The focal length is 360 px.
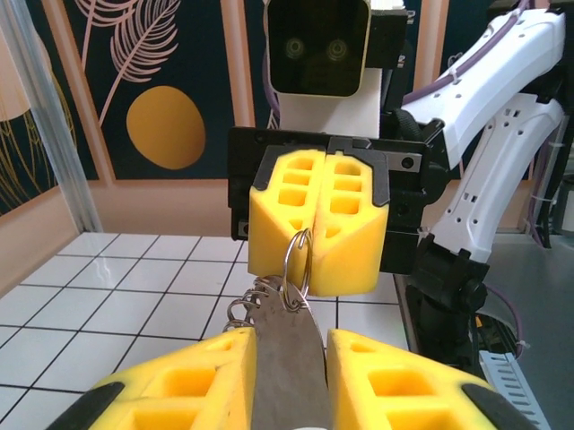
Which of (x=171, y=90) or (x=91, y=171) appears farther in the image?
(x=91, y=171)

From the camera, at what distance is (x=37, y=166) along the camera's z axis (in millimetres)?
759

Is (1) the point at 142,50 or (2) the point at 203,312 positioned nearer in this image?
(2) the point at 203,312

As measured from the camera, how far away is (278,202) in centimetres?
12.8

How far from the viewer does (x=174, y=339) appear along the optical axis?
20.71 inches

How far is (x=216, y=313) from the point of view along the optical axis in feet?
1.879

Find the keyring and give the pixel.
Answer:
(289, 262)

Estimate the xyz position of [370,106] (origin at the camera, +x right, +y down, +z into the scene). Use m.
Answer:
(0.042, -0.055, 0.175)

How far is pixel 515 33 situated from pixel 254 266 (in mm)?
362

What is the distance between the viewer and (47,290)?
2.117 ft

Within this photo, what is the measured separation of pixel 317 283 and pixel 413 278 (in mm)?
387

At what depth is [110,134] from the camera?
2.578ft

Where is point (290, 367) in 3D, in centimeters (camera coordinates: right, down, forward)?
(0.2, 4.9, 11.5)

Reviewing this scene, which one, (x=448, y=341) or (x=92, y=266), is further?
(x=92, y=266)

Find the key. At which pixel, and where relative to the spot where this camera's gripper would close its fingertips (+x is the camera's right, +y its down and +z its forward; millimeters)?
(287, 367), offset (-1, 15, 22)

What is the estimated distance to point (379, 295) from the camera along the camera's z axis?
23.22 inches

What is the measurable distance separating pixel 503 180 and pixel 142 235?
2.342 ft

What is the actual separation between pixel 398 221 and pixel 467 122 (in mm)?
192

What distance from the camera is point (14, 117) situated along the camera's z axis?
2.309 feet
